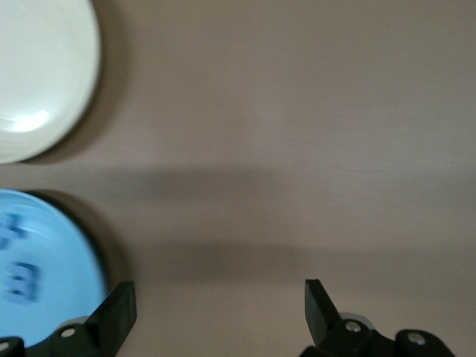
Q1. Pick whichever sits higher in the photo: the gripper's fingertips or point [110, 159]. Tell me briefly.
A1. In the photo, point [110, 159] appears higher than the gripper's fingertips.

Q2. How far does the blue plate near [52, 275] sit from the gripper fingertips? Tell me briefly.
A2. My estimate: 7.7 inches.

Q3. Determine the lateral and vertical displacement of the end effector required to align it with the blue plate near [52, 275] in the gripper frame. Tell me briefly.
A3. Go 6.4 inches to the left and 1.6 inches down.

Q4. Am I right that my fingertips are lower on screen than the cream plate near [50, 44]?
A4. Yes.

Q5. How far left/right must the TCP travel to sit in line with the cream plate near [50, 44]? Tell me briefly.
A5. 6.6 inches to the left or so.

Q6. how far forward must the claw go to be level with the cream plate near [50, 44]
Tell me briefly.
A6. Roughly 5.0 inches.

